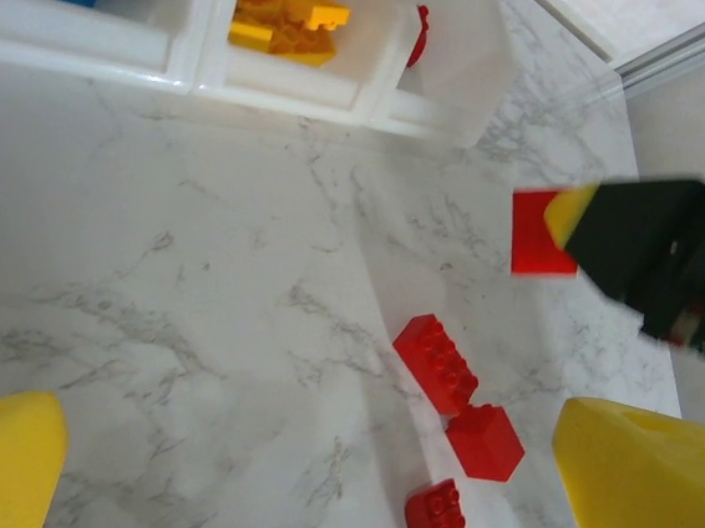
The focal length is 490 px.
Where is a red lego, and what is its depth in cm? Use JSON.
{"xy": [485, 441], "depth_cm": 31.7}
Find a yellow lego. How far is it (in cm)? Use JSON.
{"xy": [304, 8], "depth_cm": 29.2}
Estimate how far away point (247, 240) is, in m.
0.285
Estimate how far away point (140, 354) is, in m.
0.236
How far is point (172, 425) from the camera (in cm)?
23.7
